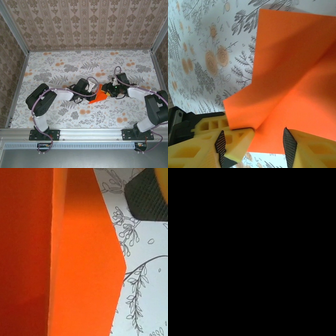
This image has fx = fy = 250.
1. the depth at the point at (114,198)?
0.162 meters
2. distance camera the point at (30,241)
0.114 meters
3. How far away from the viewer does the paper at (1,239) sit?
0.106 meters
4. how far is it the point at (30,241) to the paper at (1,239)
0.014 meters
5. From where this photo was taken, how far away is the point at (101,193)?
0.151 meters
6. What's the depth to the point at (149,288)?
0.164 meters
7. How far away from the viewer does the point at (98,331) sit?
0.130 meters
